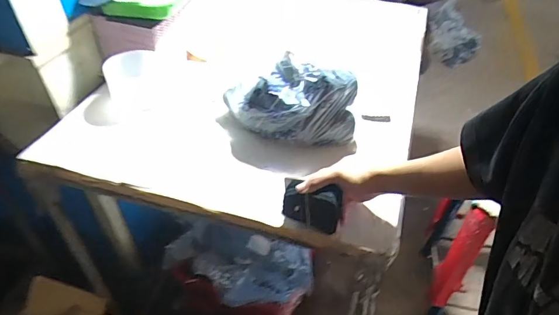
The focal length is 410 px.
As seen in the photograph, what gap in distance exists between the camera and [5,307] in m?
1.40

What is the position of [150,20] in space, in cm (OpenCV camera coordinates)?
(-29.8, -31.5, 93.5)

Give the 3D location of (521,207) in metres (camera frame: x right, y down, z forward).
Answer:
(0.215, 0.044, 0.360)

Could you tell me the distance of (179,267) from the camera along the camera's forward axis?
4.679 feet

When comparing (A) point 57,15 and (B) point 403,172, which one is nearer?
(B) point 403,172

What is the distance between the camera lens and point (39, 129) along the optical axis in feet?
3.60

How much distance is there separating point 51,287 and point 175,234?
1.311 feet

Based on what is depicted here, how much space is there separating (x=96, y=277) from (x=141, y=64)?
0.59m

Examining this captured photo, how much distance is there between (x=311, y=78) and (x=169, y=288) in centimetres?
102.5

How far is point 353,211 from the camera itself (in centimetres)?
70.8

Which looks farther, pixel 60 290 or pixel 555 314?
pixel 60 290

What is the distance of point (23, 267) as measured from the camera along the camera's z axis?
4.658ft

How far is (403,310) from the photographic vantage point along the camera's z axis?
148.2cm

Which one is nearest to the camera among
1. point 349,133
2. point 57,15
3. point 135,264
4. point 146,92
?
point 349,133

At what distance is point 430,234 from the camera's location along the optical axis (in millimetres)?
1620

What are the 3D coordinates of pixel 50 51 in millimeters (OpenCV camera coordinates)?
(-508, -234, 898)

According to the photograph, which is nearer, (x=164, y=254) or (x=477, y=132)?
(x=477, y=132)

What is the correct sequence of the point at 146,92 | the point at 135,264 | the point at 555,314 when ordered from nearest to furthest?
1. the point at 555,314
2. the point at 146,92
3. the point at 135,264

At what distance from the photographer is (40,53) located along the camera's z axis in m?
0.88

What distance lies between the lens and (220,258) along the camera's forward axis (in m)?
1.33

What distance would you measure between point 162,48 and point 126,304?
34.76 inches

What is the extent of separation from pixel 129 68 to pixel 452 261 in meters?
1.08

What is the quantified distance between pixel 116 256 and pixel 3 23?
768 mm
